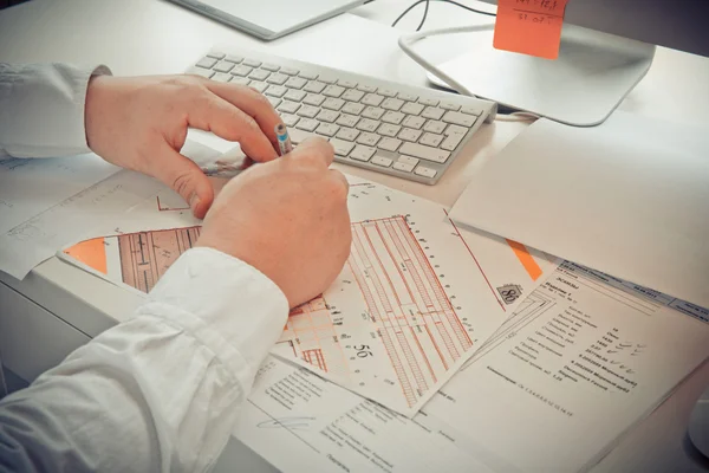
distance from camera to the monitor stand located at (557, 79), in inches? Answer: The camera is 39.1 in from the monitor stand located at (557, 79).
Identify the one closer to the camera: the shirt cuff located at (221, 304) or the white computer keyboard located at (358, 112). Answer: The shirt cuff, by the look of it.
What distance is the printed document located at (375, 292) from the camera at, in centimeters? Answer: The depth is 77.2 cm.
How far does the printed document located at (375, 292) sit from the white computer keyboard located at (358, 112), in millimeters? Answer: The distance is about 222 mm.
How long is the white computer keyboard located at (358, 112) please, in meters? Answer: I'd guess 0.248 m.
